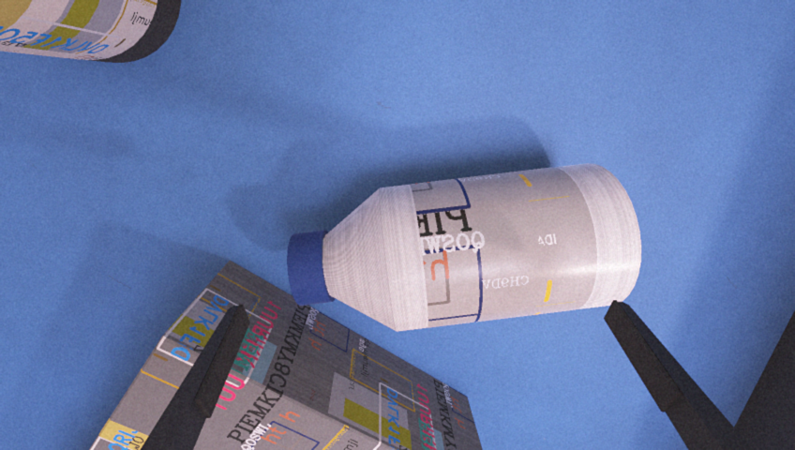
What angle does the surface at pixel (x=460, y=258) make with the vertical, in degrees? Approx. 71°
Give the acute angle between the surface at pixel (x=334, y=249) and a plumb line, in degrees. Approx. 34°
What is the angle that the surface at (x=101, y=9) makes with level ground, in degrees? Approx. 90°
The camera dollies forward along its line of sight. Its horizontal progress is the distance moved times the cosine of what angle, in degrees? Approx. 69°
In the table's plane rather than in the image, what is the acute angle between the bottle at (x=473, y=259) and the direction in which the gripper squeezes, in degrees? Approx. 6°
